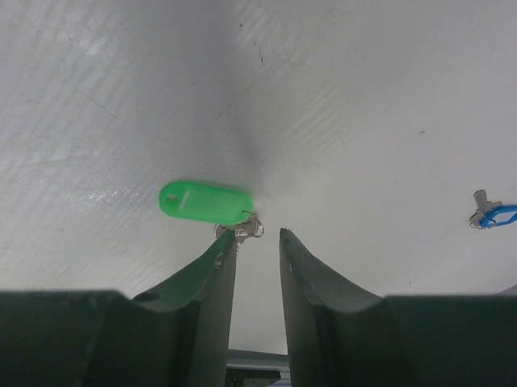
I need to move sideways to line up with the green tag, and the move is 31 mm to the left.
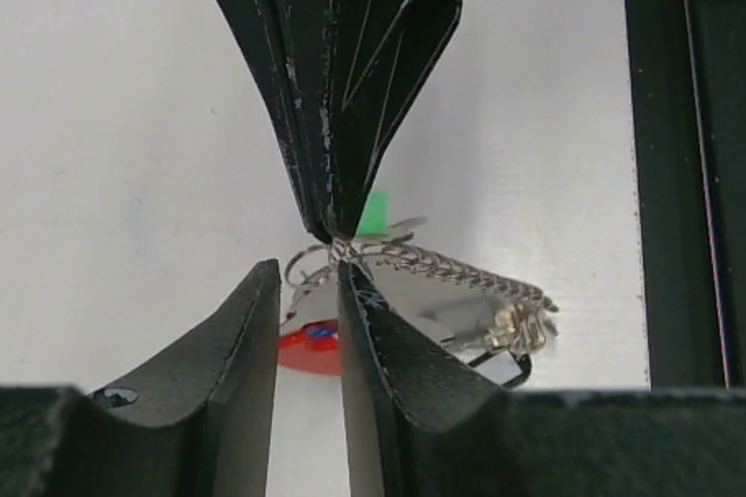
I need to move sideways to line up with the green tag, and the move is 39 mm to the right.
